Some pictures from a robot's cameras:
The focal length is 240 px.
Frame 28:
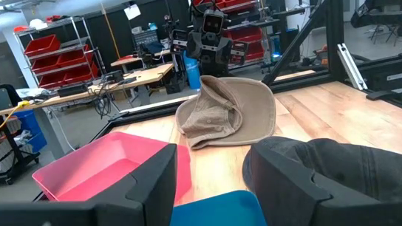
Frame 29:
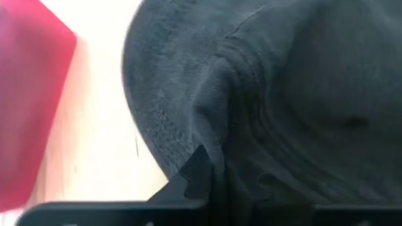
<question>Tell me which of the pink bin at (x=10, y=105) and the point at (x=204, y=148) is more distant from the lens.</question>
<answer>the pink bin at (x=10, y=105)</answer>
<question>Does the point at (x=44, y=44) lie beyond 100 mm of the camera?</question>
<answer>yes</answer>
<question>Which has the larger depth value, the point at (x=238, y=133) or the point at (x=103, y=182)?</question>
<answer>the point at (x=103, y=182)</answer>
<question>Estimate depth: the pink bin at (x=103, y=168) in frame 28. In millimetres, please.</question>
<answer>540 mm</answer>
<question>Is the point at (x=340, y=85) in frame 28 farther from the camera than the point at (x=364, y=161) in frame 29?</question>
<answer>yes</answer>
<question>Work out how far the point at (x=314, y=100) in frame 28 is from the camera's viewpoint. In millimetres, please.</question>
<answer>645 mm</answer>
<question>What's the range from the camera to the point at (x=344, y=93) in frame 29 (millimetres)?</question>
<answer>126 mm</answer>
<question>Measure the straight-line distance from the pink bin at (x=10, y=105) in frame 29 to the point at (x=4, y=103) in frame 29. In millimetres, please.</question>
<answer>5 mm</answer>
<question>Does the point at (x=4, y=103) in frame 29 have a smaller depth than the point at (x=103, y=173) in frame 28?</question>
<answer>yes</answer>
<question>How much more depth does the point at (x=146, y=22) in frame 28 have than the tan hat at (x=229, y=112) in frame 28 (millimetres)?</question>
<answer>3567 mm</answer>
